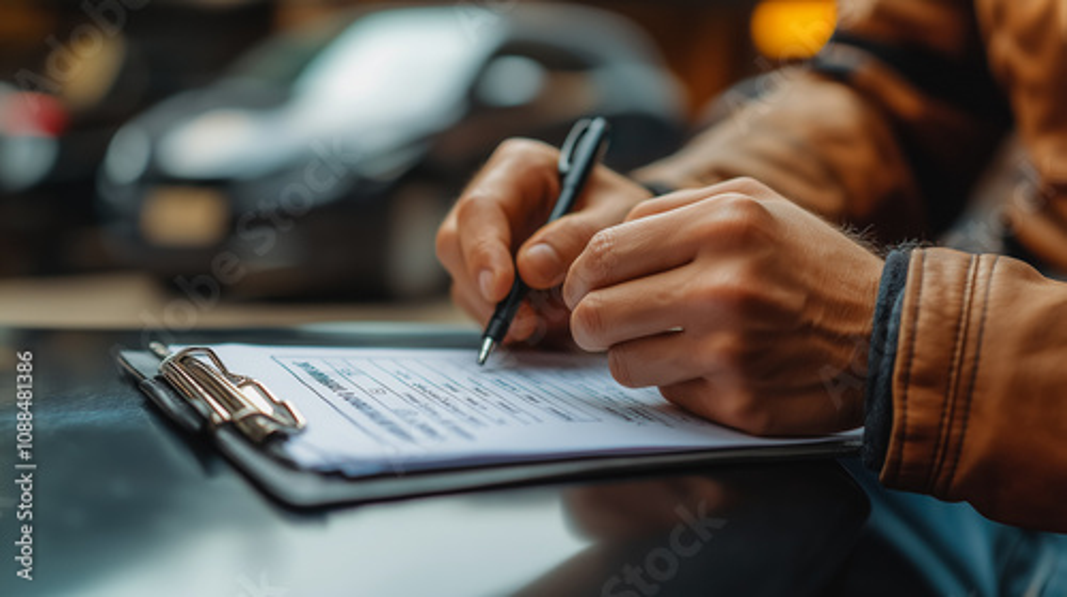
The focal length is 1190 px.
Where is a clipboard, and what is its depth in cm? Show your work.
Pixel: (278, 418)
Opposite edges: (124, 374), (854, 450)
Size in pixels = √((854 − 124)² + (450 − 374)²) = 734 px
Physical size ≈ 28.4 cm
Depth = focal length × physical size ÷ size in pixels = 1190 × 28.4 ÷ 734 = 46.0 cm
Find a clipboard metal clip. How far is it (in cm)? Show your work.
Pixel: (227, 393)
Opposite edges: (150, 346), (299, 431)
Size in pixels = √((299 − 150)² + (431 − 346)²) = 172 px
Physical size ≈ 7.0 cm
Depth = focal length × physical size ÷ size in pixels = 1190 × 7.0 ÷ 172 = 48.4 cm
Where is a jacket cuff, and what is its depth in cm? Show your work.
Pixel: (884, 359)
Opposite edges: (871, 468), (897, 250)
Size in pixels = √((897 − 871)² + (468 − 250)²) = 220 px
Physical size ≈ 8.9 cm
Depth = focal length × physical size ÷ size in pixels = 1190 × 8.9 ÷ 220 = 48.1 cm
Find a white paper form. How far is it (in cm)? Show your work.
Pixel: (466, 410)
Opposite edges: (218, 355), (833, 436)
Size in pixels = √((833 − 218)² + (436 − 355)²) = 620 px
Physical size ≈ 26.5 cm
Depth = focal length × physical size ÷ size in pixels = 1190 × 26.5 ÷ 620 = 50.9 cm
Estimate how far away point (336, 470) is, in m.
0.43
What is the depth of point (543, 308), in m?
0.66
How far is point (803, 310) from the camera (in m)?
0.52
